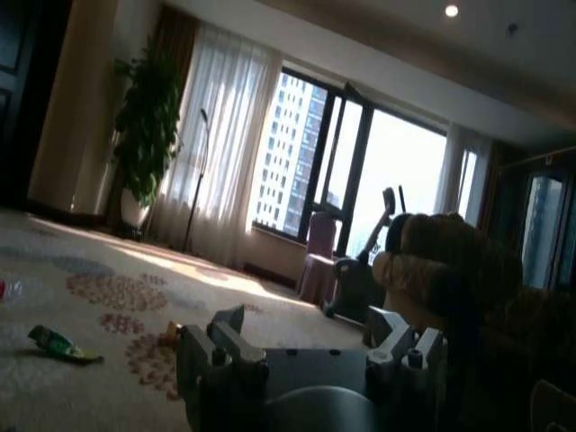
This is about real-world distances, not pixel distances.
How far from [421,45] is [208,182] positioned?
2.863 m

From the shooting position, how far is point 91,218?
3.242m

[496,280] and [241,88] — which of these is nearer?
[496,280]

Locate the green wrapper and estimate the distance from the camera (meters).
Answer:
[61,344], 1.064 meters

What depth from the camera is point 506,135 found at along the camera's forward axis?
397.9cm

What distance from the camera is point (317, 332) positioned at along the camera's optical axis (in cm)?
239.9

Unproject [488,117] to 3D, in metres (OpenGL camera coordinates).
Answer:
(2.529, 0.972, -3.728)

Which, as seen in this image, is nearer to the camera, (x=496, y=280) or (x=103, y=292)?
(x=103, y=292)

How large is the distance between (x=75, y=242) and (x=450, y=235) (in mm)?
2965

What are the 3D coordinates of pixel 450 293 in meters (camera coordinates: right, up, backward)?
(0.837, -0.296, -1.528)

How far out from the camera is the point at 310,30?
3.296 meters

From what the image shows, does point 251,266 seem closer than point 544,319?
No

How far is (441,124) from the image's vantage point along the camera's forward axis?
4336 millimetres

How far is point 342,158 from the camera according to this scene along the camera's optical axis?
4.255 meters

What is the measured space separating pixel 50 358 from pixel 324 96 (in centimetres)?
394.7

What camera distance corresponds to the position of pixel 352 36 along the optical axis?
3211 mm

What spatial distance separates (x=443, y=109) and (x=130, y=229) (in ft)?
13.321

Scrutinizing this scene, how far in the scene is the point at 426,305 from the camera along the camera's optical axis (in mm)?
1583
